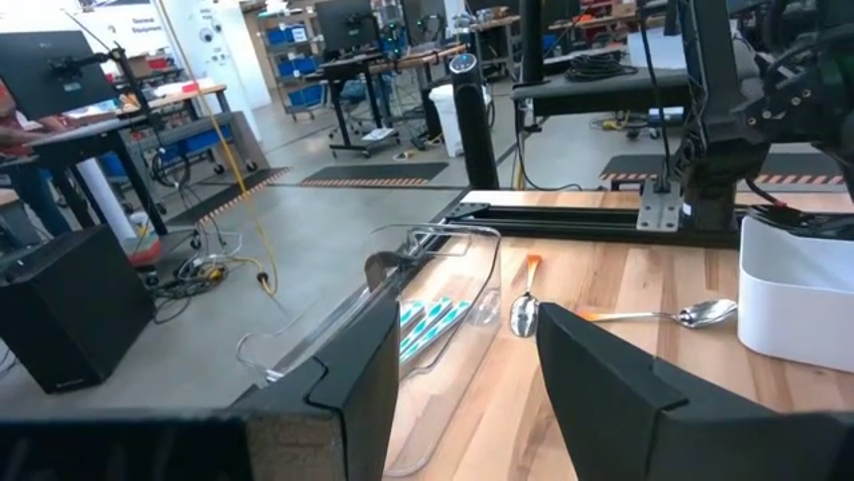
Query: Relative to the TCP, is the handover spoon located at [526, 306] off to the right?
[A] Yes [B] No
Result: A
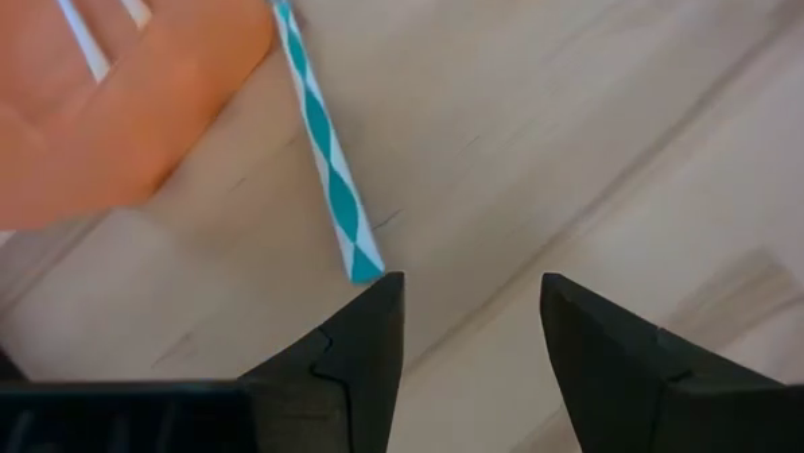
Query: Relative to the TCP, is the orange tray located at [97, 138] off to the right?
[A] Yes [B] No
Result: B
